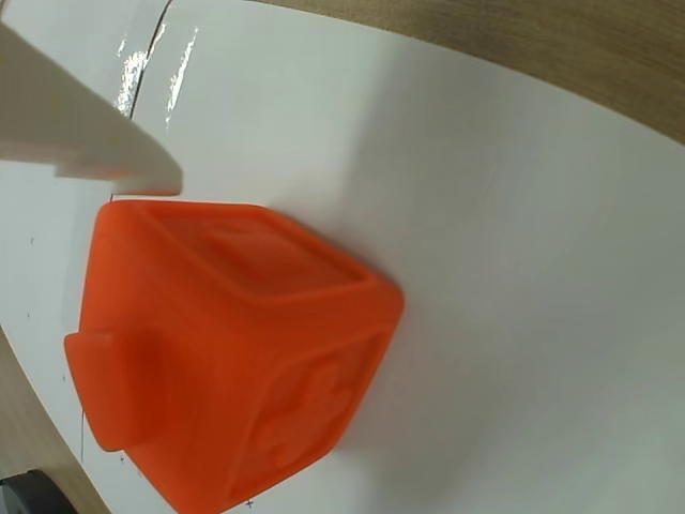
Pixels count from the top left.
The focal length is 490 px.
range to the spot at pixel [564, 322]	12 centimeters.
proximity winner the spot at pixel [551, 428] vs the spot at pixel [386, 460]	The spot at pixel [551, 428].
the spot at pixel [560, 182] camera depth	12 centimeters.
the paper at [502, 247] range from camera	13 centimeters.
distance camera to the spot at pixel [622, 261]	11 centimeters.
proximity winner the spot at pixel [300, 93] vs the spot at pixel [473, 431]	The spot at pixel [473, 431].
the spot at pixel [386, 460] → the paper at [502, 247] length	9 centimeters.
